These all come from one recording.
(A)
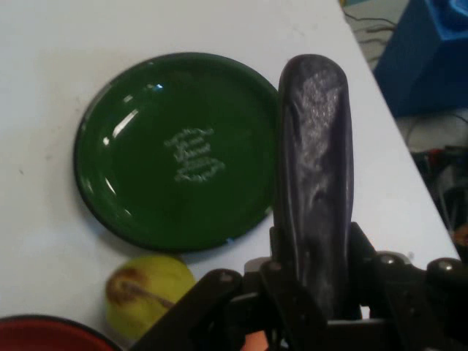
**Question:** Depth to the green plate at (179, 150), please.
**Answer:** About 47.4 centimeters from the camera.

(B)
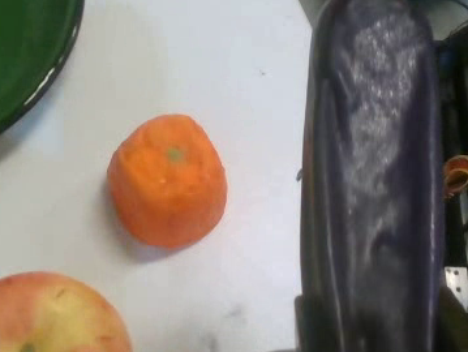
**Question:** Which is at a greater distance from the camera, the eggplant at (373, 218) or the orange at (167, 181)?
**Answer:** The orange is further.

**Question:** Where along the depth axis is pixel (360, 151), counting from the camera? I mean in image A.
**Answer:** Approximately 48.2 centimeters.

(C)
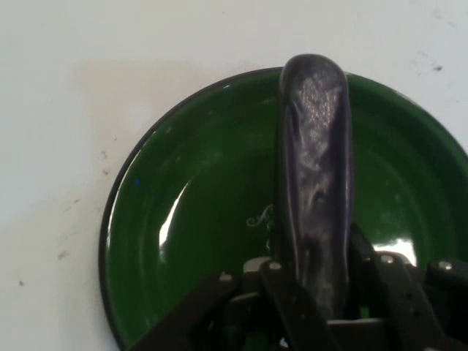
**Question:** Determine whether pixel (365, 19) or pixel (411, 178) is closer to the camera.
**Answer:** Pixel (411, 178) sits closer.

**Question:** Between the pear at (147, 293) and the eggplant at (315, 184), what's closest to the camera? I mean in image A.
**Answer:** That's the eggplant.

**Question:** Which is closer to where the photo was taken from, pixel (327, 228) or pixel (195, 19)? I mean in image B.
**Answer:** Pixel (327, 228) is closer.

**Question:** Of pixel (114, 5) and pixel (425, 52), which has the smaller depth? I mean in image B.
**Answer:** It's pixel (425, 52).

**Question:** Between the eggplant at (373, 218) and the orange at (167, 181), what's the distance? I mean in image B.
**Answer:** Roughly 21.5 centimeters.

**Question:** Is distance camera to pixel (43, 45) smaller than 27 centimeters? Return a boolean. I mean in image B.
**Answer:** False

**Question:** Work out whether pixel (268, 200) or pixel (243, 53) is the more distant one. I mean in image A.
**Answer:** Looks like pixel (243, 53).

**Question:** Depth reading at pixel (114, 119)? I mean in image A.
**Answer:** 47.4 centimeters from the camera.

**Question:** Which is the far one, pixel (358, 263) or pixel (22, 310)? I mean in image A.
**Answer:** Pixel (22, 310) is the farther one.

